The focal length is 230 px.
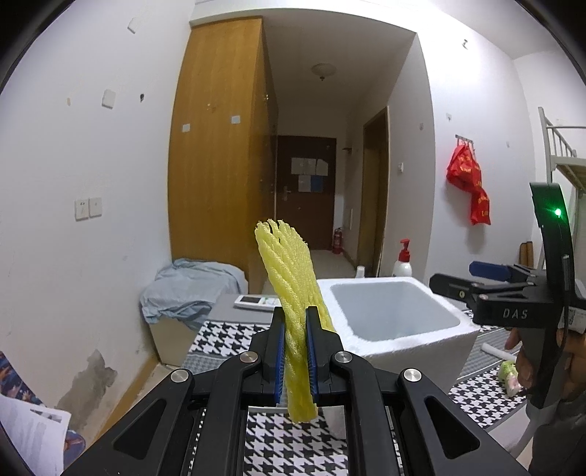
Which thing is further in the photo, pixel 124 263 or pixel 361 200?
pixel 361 200

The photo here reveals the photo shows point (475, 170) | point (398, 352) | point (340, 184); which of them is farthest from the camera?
point (340, 184)

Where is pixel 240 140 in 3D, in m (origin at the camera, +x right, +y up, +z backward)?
(-0.353, 0.745, -1.303)

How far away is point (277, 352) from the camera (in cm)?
7.6

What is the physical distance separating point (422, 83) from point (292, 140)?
2755 mm

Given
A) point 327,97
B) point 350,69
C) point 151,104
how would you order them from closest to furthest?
point 151,104, point 350,69, point 327,97

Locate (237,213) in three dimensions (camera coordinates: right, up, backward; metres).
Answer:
(-0.380, 0.275, -1.439)

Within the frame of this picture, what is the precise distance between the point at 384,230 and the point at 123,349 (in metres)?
2.42

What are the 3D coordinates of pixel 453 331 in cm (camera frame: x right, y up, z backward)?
(16.9, -8.1, -18.6)

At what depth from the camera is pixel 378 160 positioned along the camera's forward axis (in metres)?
2.62

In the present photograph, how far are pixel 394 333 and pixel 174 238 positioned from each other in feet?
5.12

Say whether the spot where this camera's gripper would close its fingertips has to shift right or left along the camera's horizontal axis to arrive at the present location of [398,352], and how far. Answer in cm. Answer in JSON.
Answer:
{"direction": "right", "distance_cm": 9.3}

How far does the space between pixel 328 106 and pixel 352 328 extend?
12.961 ft

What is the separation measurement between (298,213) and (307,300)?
3942 mm

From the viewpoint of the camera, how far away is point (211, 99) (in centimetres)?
120.5

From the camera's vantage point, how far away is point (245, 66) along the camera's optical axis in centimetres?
114.1

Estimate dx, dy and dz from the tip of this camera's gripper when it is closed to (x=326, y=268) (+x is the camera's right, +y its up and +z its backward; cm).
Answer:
(45.5, -16.4, -305.2)

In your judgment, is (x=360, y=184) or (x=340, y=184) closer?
(x=360, y=184)

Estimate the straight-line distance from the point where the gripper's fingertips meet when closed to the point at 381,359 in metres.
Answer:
0.10

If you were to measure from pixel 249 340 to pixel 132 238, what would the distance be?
3.355 ft

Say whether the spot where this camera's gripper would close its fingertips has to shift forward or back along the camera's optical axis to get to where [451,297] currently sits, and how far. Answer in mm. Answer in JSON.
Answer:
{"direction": "forward", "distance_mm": 19}

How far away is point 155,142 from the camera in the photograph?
1103mm

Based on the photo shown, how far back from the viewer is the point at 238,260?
5.013 feet

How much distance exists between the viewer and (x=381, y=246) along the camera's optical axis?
228.3 cm

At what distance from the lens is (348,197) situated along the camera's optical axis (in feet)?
11.68

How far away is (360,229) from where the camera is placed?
295.6 cm
